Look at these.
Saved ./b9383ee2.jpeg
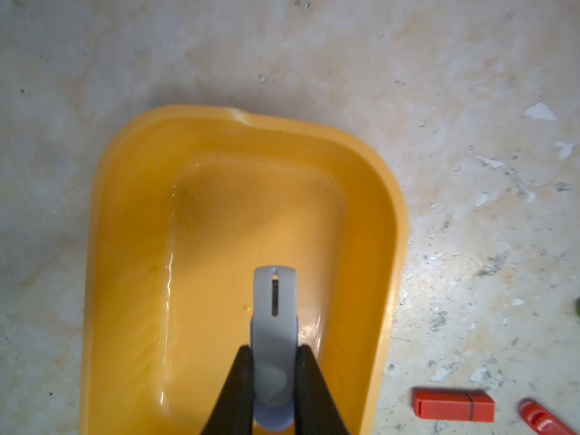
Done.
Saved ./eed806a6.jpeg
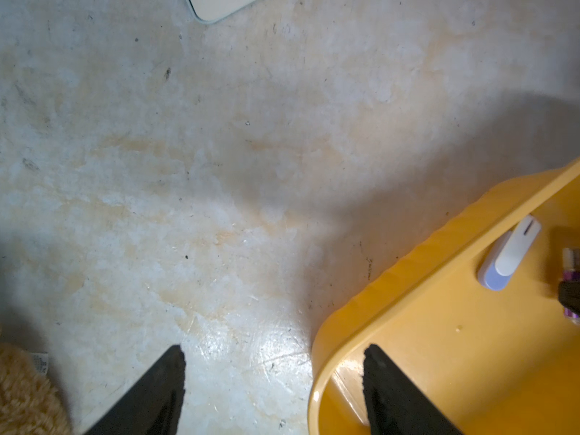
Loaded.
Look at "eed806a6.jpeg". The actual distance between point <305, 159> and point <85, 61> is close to 18 centimetres.
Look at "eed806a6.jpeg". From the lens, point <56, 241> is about 19 centimetres away.
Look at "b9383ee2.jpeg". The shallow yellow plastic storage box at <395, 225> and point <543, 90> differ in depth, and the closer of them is the shallow yellow plastic storage box at <395, 225>.
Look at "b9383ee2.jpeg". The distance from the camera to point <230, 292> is 19 centimetres.
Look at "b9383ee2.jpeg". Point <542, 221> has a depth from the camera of 18 centimetres.
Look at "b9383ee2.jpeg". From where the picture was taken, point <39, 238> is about 20 centimetres away.
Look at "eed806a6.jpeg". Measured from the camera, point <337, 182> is 19 centimetres away.
